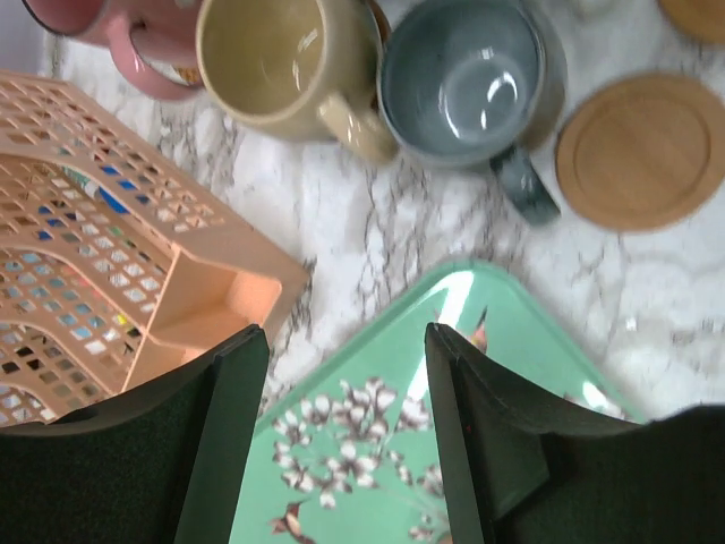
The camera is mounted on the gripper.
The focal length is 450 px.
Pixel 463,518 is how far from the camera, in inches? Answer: 3.8 in
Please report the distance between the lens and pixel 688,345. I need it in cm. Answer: 27.6 cm
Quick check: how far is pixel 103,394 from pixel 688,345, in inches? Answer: 20.2 in
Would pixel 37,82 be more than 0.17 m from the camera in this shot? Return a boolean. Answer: True
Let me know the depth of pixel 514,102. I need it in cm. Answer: 27.1 cm
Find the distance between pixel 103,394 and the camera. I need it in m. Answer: 0.454 m
